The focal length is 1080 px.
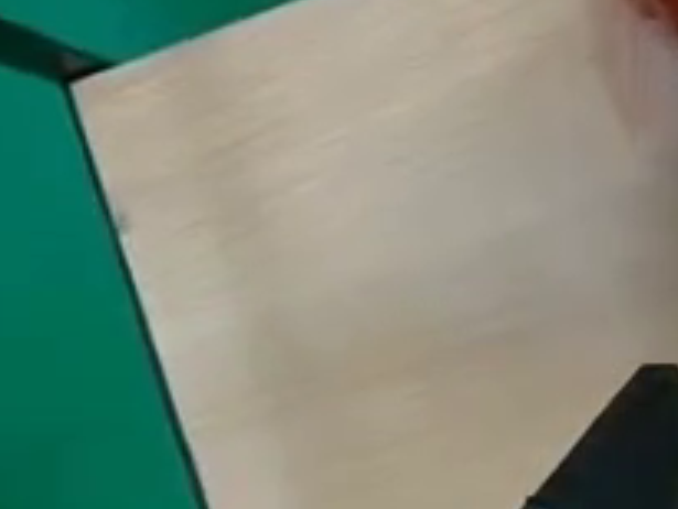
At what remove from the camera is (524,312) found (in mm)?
205

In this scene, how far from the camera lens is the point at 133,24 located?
27.4cm

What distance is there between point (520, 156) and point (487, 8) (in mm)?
30

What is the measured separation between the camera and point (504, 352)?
206mm

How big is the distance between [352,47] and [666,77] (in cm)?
10.4

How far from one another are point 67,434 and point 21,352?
22 millimetres

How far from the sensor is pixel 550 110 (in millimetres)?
204

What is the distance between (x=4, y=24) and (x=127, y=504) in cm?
11.8

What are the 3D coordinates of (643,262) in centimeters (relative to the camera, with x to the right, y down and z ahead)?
(5.8, 0.2, 19.9)

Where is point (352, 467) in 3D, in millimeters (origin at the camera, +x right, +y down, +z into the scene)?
(4, 41, 213)

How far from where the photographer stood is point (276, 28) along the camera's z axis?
21.9 cm

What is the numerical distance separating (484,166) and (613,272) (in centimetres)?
3.2

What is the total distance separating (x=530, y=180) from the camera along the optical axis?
0.673ft

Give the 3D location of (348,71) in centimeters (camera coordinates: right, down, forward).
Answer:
(0.3, -3.6, 21.5)

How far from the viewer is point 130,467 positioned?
0.27 m

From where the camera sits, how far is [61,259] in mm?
275

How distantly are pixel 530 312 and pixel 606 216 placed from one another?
0.077 ft

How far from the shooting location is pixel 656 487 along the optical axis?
0.242ft
